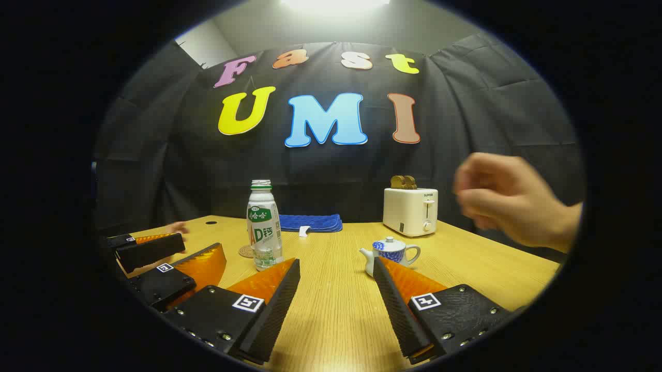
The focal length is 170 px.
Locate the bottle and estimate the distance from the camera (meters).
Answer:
(264,228), 0.256 meters

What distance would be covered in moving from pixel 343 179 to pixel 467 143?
2.214 feet

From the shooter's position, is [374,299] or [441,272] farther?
[441,272]

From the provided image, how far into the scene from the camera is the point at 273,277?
0.102 metres

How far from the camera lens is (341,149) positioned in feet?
2.232

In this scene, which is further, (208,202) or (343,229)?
(208,202)

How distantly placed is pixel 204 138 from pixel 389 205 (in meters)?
0.974

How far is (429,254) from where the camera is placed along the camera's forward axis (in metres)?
0.311

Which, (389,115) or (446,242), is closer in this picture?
(446,242)

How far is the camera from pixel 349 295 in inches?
7.94

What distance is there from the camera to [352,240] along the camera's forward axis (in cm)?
47.9

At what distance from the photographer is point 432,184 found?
0.692m

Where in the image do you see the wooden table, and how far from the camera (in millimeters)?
[335, 310], 165 millimeters

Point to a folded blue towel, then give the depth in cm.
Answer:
(310,222), 60.9 cm

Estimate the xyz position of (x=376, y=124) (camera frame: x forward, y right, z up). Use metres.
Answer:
(0.679, 0.207, 0.345)

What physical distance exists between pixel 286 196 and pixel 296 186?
0.068 metres

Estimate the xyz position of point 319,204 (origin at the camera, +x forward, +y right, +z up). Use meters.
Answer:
(0.712, -0.054, -0.072)

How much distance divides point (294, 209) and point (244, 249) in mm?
368

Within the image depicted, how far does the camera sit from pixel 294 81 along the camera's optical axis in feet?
2.229

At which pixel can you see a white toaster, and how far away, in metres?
(410, 210), 0.452 metres

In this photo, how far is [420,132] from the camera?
684mm
